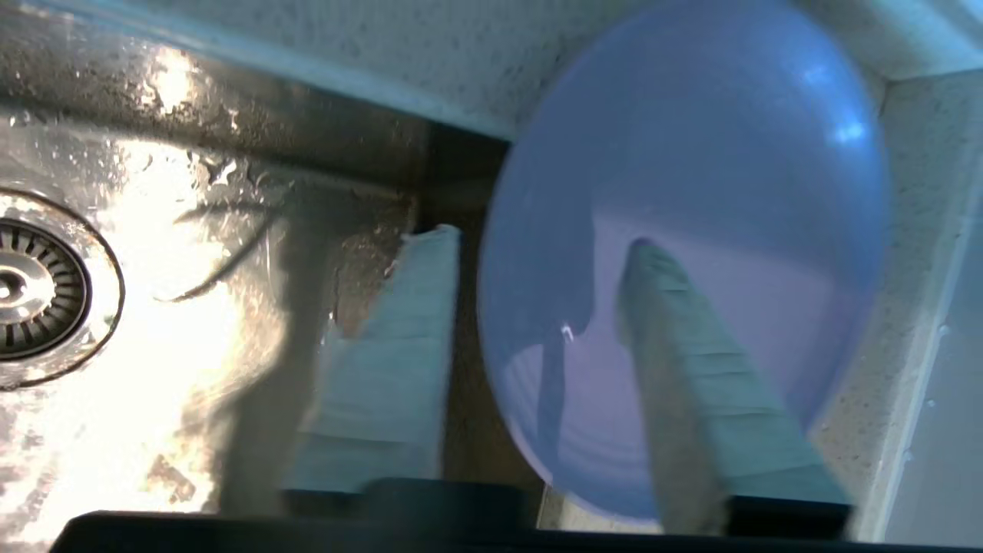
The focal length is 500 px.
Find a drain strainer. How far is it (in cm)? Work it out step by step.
Position in the image: (42, 277)
Edge pixels: (44, 232), (44, 349)
Size in the image = 349 - 232 = 117 px
Actual size ~ 7.2 cm
Depth = focal length * actual size / size in the image = 500 * 7.2 / 117 = 30.8 cm
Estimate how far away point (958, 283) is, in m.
0.243
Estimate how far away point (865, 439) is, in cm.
25.7
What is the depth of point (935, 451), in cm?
24.8
